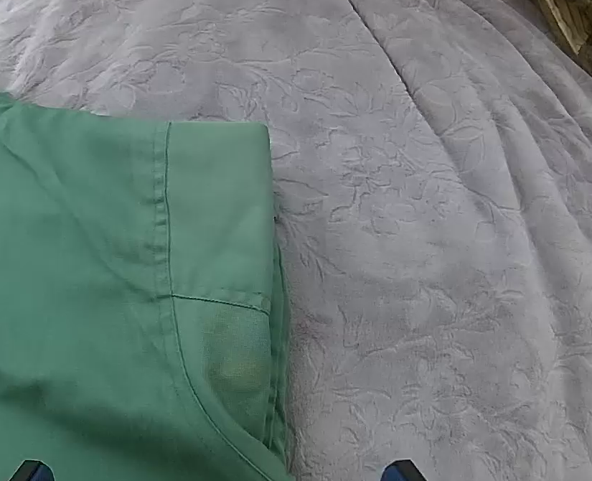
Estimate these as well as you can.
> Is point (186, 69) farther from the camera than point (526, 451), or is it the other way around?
point (186, 69)
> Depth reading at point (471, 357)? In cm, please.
27.4
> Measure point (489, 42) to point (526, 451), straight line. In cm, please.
41.7
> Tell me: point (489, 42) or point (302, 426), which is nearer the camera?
point (302, 426)
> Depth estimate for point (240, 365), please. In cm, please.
20.4
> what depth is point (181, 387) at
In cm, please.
19.1
